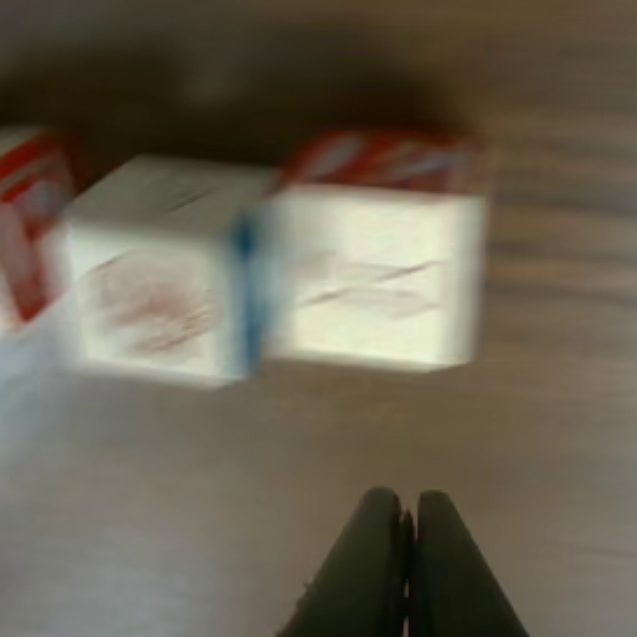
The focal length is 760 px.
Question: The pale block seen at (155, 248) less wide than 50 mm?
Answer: yes

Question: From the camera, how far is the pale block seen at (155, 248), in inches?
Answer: 4.8 in

